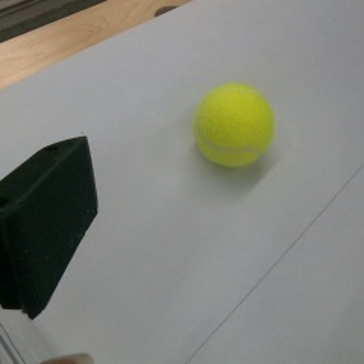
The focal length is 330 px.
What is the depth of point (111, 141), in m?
0.294
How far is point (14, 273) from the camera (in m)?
0.066
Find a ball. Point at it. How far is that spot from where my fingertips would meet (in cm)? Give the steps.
Where the fingertips would meet: pixel (229, 167), depth ≈ 10.8 cm
Ball: pixel (234, 123), depth ≈ 24.2 cm
Forward = object depth − fingertip depth = 24.2 − 10.8 = 13.4 cm
Right of the fingertips ≈ 0.9 cm
Down from the fingertips ≈ -3.8 cm
Total distance = √(forward² + right² + down²) = √(13.4² + 0.9² + (-3.8)²) = 14.0 cm
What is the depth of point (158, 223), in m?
0.253
